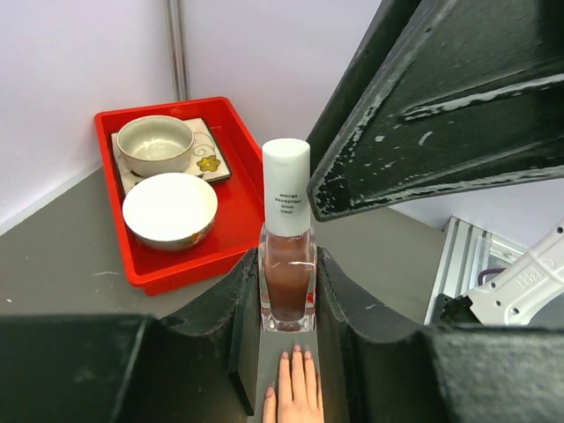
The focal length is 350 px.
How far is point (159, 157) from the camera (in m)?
0.718
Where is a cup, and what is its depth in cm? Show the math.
Pixel: (156, 144)
Edges: (119, 148), (193, 143)
Size in pixels = √((193 - 119)² + (148 - 143)²) = 74 px
True size ≈ 14.1 cm
Depth = focal length × true size / size in pixels = 350 × 14.1 / 74 = 66.7 cm
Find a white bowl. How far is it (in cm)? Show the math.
Pixel: (169, 211)
Edges: (122, 211), (216, 211)
Size in pixels = 216 - 122 = 94 px
True size ≈ 15.1 cm
Depth = focal length × true size / size in pixels = 350 × 15.1 / 94 = 56.2 cm
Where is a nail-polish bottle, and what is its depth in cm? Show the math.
Pixel: (286, 282)
Edges: (287, 138), (287, 330)
Size in pixels = 330 - 138 = 192 px
True size ≈ 7.0 cm
Depth = focal length × true size / size in pixels = 350 × 7.0 / 192 = 12.8 cm
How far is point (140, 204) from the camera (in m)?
0.594
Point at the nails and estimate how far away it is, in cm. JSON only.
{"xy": [297, 350], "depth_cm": 51.8}
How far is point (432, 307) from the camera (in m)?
0.602
